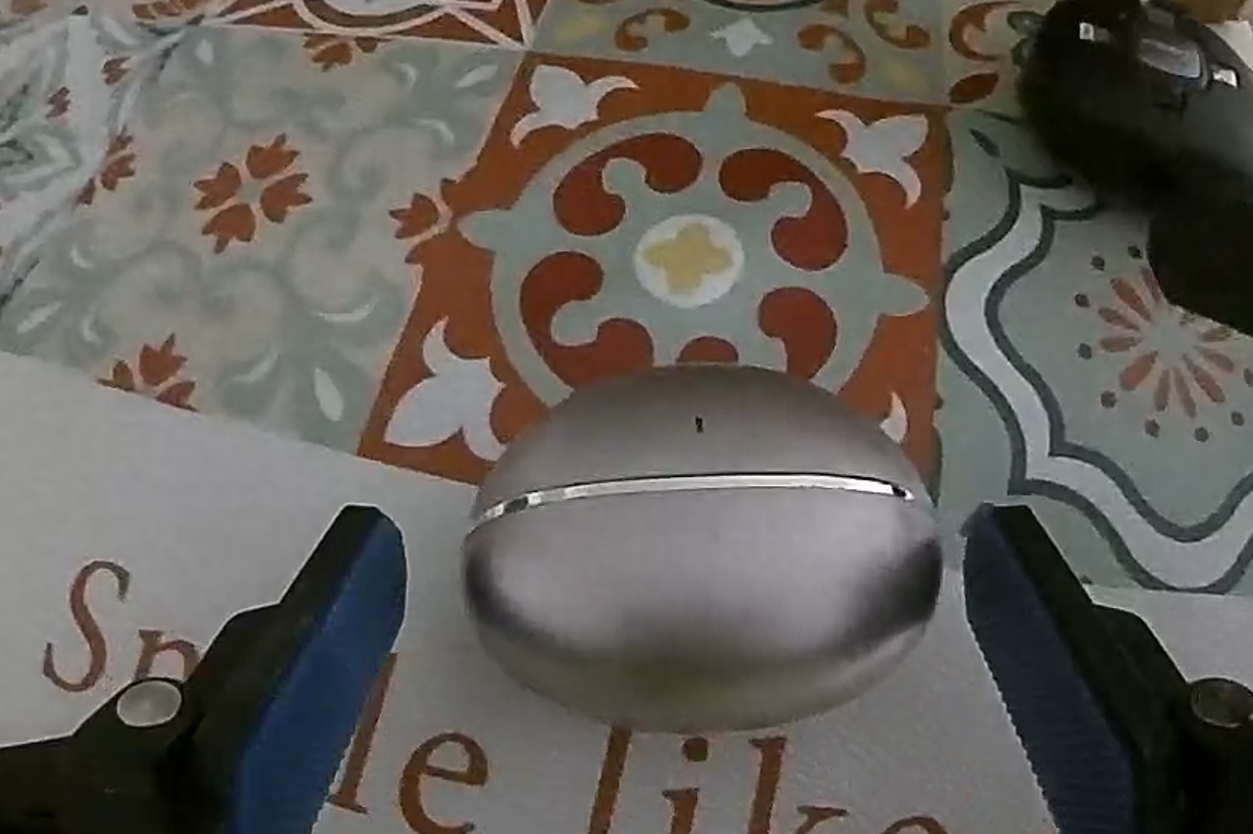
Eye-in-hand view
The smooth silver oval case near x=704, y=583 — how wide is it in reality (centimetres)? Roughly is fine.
about 6 centimetres
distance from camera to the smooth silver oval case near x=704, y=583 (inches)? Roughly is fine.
about 4 inches
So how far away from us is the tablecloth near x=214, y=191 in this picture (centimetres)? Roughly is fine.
about 18 centimetres
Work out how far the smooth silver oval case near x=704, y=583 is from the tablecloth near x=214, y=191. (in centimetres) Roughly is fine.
about 14 centimetres
